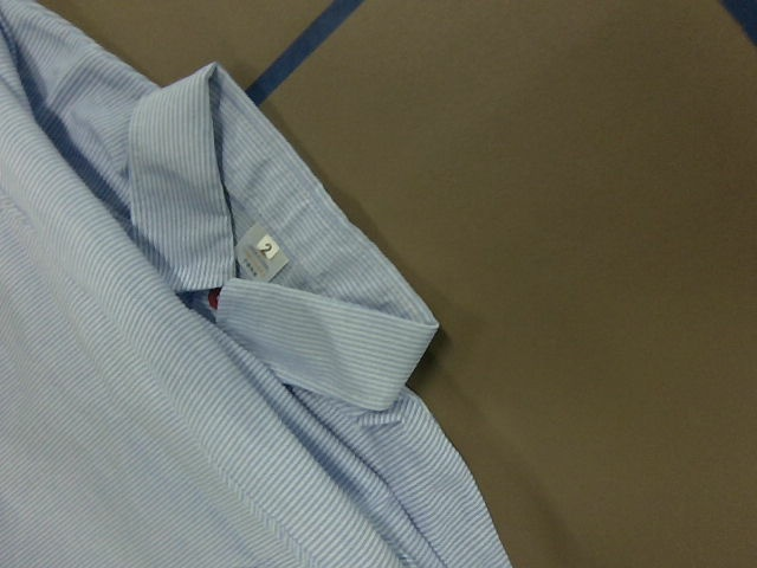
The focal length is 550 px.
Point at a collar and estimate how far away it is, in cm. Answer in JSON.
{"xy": [340, 326], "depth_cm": 25.1}
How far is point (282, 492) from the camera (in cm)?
23.8
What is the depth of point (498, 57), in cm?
22.7
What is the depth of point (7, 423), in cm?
32.7
